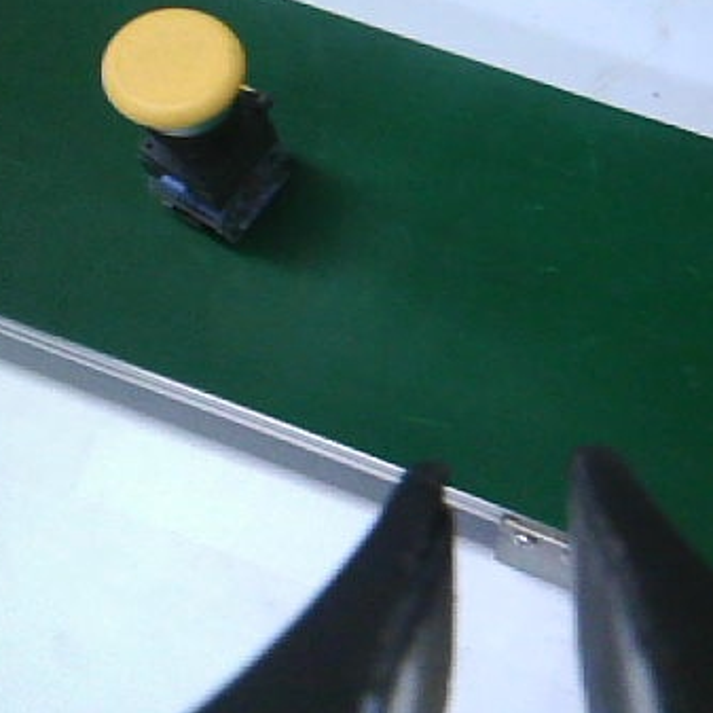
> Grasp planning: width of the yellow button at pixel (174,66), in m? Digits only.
0.037
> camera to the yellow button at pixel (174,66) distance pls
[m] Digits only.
0.281
